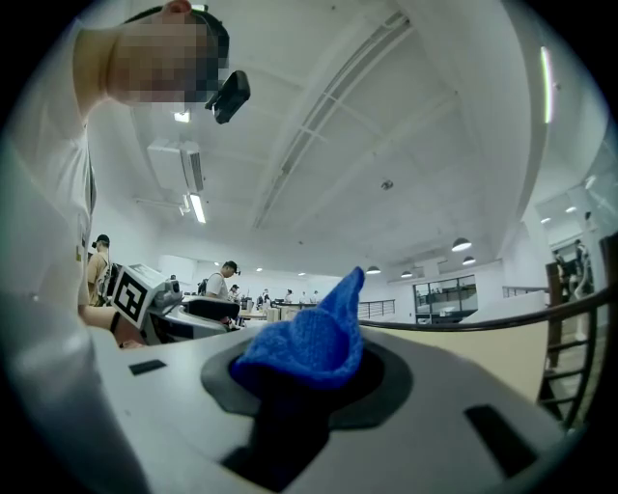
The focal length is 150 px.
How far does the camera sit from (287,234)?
4.748 m

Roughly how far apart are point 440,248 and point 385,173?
435.5cm

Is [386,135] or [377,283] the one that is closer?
[386,135]

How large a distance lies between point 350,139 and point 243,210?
3062mm

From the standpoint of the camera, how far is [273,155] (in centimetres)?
214.0

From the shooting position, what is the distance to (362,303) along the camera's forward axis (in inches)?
234.87

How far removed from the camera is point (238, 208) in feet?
11.726

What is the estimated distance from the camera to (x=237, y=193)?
305.1 centimetres

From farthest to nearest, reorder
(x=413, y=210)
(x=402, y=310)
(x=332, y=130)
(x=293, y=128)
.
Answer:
(x=402, y=310), (x=413, y=210), (x=332, y=130), (x=293, y=128)

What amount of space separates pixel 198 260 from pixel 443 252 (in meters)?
8.616

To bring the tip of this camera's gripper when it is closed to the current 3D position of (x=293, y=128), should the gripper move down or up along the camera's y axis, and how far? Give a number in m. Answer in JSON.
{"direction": "up", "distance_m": 1.729}

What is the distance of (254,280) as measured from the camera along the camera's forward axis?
15.973ft

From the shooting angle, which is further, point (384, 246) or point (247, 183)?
point (384, 246)

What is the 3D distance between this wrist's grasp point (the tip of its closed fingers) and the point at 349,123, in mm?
2692

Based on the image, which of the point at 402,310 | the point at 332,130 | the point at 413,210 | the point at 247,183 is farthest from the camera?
the point at 402,310

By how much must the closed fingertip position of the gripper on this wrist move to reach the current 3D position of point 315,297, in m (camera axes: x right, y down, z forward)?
(0.162, 1.893, 5.412)

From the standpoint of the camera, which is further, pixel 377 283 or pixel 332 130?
pixel 377 283

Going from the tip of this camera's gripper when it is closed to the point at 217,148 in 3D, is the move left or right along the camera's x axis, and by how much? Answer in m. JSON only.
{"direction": "left", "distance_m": 1.578}

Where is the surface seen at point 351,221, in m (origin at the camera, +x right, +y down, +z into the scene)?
(1.215, -0.795, 4.225)

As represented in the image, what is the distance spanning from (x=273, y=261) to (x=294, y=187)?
2436 millimetres

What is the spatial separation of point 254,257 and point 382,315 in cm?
629.6

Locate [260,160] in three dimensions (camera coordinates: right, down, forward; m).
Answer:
(-0.928, -1.591, 2.338)

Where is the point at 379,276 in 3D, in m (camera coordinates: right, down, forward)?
(3.160, 1.331, 6.382)

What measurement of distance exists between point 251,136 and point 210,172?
1192mm

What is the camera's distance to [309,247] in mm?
4948

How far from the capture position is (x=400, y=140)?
74.97 inches

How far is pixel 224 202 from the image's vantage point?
325.0 cm
